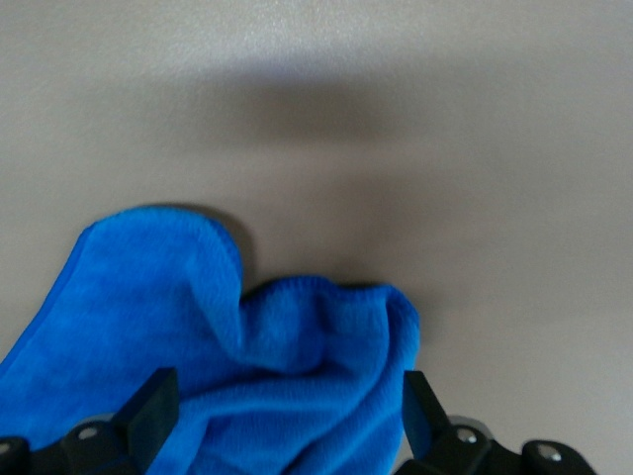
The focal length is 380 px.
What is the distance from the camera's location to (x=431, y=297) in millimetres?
186

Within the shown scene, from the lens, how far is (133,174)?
0.157 metres

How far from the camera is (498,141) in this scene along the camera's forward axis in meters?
0.157

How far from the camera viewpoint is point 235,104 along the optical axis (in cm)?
14.8

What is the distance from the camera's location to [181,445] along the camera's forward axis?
192 mm

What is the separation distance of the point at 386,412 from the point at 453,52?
169mm

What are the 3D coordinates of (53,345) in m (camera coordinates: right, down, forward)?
(-0.128, 0.052, 0.183)

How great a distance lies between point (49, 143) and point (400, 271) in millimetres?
157

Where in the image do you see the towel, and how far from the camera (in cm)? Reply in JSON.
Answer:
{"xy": [228, 366], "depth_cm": 18.9}

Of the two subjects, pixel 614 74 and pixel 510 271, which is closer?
pixel 614 74

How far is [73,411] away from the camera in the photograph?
196mm

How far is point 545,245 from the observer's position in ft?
0.580

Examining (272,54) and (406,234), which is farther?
(406,234)

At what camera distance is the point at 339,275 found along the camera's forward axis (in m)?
0.179

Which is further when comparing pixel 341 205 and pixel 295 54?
pixel 341 205

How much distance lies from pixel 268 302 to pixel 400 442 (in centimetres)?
12.0

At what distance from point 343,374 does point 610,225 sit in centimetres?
14.2

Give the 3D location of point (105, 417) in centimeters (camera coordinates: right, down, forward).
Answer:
(-10.9, 9.1, 19.3)
